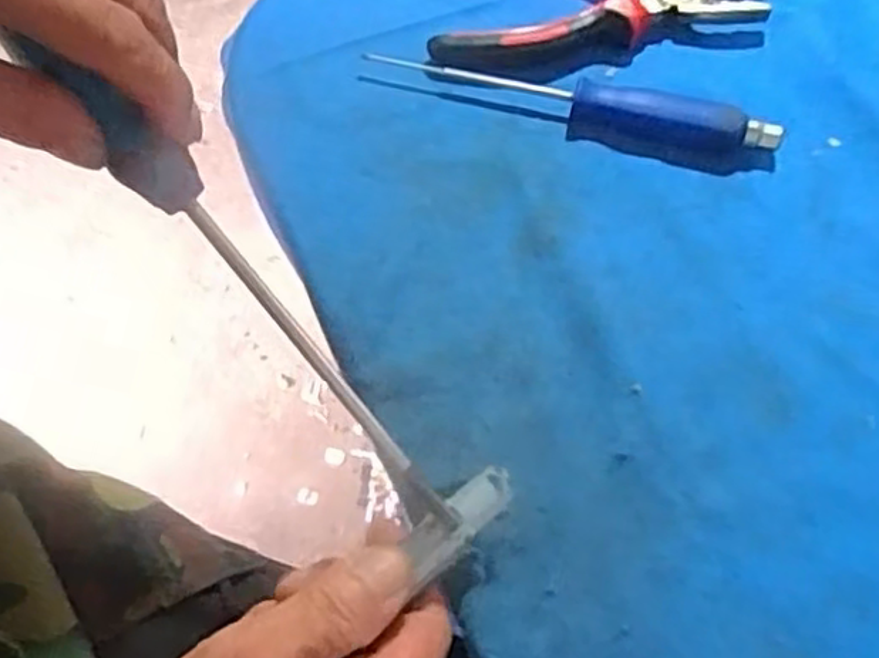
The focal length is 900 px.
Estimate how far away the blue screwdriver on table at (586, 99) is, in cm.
42.4
